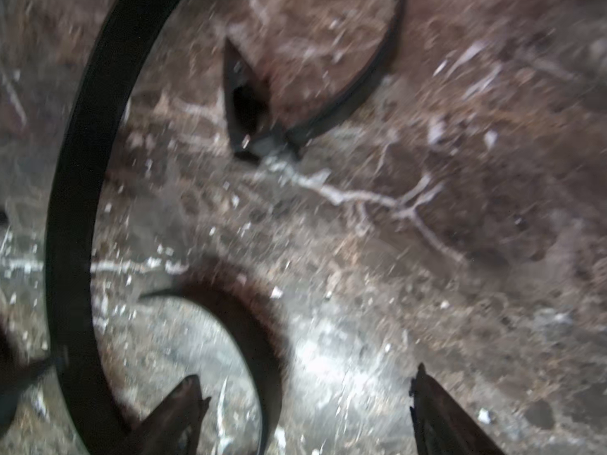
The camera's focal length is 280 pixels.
Q: Judging from the image, how far is the surface at (526, 338) from the surface at (102, 101), in centimeters?
A: 33.3 cm.
Q: Distance between the surface at (286, 146) and the surface at (454, 125) please
I need it in centimeters.
A: 10.6 cm.
Q: i need the depth for the surface at (286, 146)
I need it in centimeters.
A: 19.2 cm.
Q: Depth reading at the surface at (464, 304), in centimeters?
A: 17.0 cm.
Q: which is nearer, the surface at (102, 101) or the surface at (526, 338)
A: The surface at (526, 338).
Q: Tell me the distance from the viewpoint to the surface at (454, 125). I need it in centimeters.
A: 16.9 cm.
